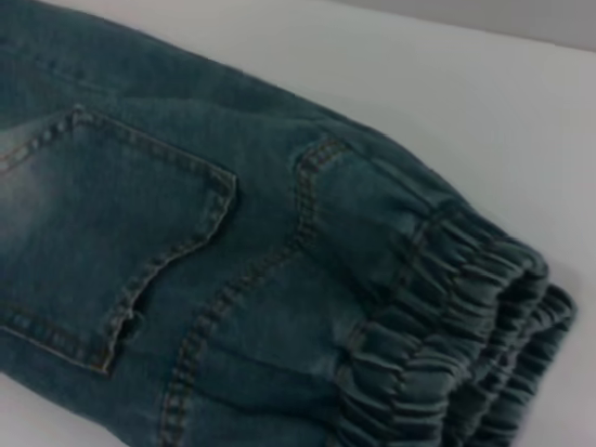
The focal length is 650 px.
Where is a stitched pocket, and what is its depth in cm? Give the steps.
Position in the image: (104, 204)
Edges: (34, 342), (133, 129)
Apparent span = sqrt((133 - 34)^2 + (342 - 129)^2) = 235 px
Actual span: about 11.8 cm
Distance from the camera = focal length * actual span / apparent span = 650 * 11.8 / 235 = 32.6 cm
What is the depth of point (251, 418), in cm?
27.1
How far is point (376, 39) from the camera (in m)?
0.411
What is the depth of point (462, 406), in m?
0.265
